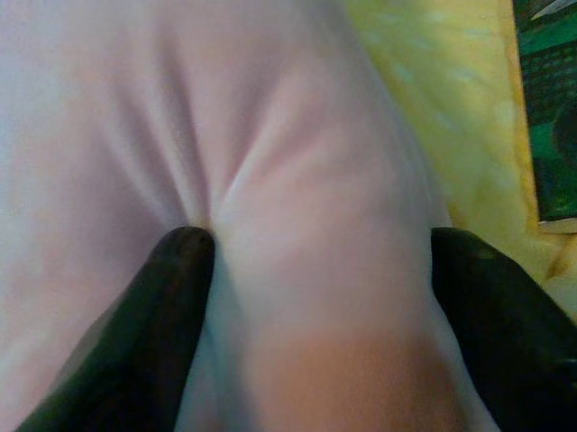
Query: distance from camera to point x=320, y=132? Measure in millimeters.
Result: 88 millimeters.
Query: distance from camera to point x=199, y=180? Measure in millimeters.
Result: 94 millimeters.
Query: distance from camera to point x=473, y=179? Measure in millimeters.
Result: 126 millimeters.
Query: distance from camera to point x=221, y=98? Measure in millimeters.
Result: 91 millimeters.
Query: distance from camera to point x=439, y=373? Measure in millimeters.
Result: 74 millimeters.
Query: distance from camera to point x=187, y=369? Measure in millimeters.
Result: 74 millimeters.
